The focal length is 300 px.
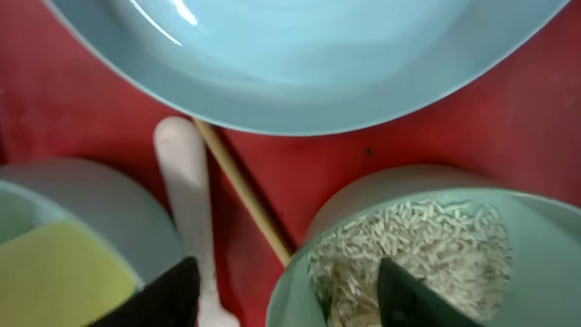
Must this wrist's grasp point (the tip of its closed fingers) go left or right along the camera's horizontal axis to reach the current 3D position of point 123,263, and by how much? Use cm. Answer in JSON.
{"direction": "left", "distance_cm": 5.8}

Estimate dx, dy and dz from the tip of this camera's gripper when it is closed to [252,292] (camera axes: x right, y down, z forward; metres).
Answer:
(-0.019, 0.037, 0.069)

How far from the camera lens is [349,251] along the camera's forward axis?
13.4 centimetres

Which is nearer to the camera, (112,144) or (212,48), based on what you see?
(212,48)

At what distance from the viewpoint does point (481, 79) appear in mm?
111

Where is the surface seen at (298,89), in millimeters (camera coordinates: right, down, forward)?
(4, -29, 115)

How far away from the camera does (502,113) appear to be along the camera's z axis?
114mm

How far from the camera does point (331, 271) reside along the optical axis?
136 mm

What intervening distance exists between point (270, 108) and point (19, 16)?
114mm

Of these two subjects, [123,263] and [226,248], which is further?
[226,248]

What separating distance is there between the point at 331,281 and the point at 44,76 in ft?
0.527

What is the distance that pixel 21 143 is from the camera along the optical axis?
5.79 inches

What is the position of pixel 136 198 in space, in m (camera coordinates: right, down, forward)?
(-0.070, 0.017, 0.135)

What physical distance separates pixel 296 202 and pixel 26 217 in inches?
5.54

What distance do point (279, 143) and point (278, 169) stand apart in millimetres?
13

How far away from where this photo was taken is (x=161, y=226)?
5.48 inches

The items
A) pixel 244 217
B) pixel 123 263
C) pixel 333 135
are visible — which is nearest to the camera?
pixel 123 263

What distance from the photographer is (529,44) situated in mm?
105

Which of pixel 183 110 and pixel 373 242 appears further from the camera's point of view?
pixel 373 242

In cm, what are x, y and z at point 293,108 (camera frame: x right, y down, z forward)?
(0.2, -2.1, 11.5)

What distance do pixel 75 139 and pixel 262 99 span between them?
3.86 inches

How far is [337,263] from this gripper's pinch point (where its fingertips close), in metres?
0.048

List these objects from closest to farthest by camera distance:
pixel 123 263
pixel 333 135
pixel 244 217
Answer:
pixel 123 263 < pixel 333 135 < pixel 244 217

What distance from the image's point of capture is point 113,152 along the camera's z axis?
0.142m

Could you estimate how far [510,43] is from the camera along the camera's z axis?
88 mm

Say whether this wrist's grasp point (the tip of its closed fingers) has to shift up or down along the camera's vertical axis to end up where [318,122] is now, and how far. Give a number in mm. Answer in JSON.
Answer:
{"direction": "up", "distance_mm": 50}

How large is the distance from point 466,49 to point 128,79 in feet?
0.379
